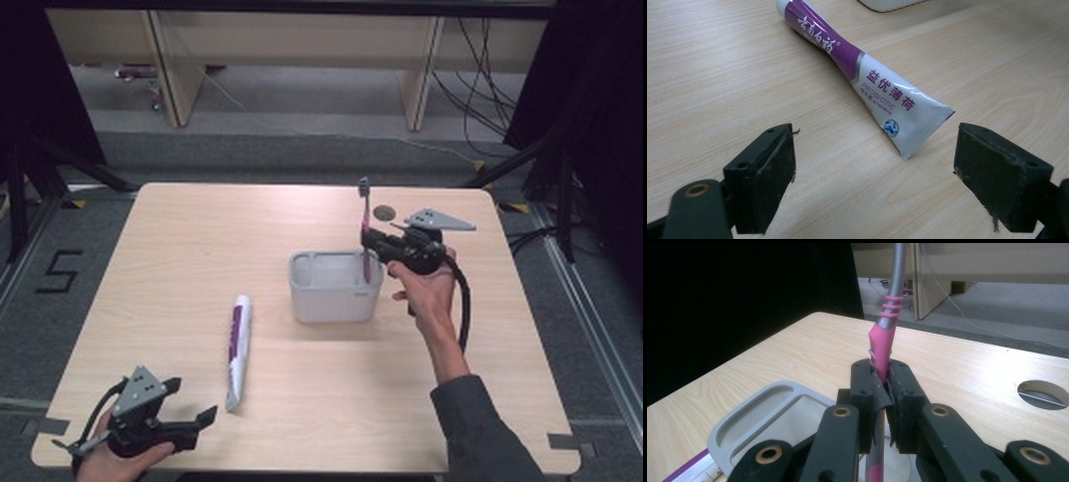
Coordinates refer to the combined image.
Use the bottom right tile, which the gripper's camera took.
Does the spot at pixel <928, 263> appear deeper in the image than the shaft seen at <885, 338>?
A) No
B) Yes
B
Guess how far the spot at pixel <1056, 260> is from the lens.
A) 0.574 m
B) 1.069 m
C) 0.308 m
B
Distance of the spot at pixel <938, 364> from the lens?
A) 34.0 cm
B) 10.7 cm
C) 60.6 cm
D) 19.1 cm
A
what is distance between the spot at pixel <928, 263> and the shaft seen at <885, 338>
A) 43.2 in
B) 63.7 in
B
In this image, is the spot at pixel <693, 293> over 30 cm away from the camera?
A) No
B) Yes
B
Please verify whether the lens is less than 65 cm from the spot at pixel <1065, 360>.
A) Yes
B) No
A
